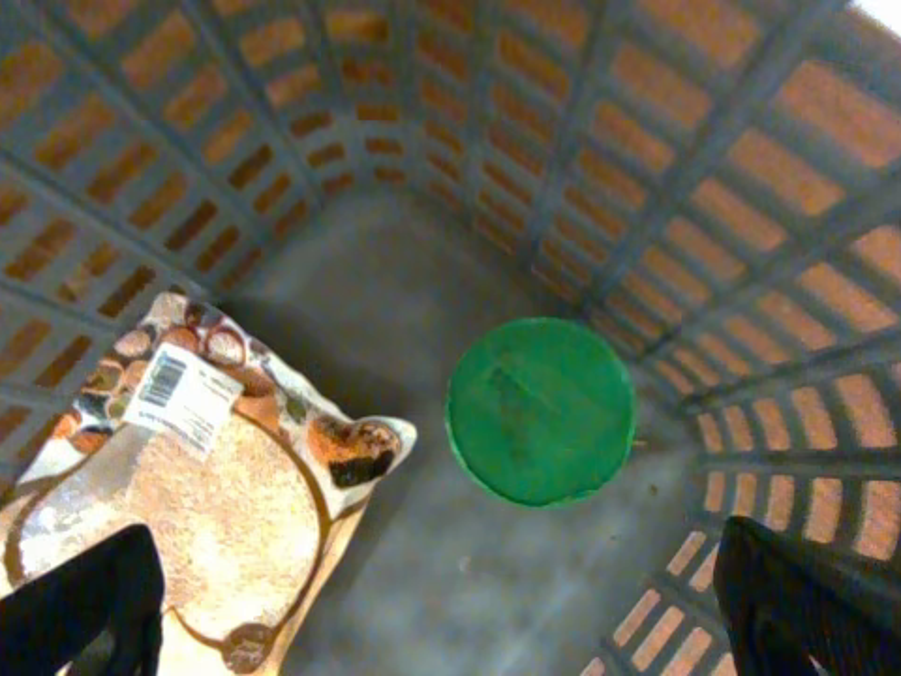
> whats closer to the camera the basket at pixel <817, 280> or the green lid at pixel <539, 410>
The basket.
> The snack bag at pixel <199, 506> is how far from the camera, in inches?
10.8 inches.
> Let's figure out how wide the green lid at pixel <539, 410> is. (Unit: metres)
0.065 metres.
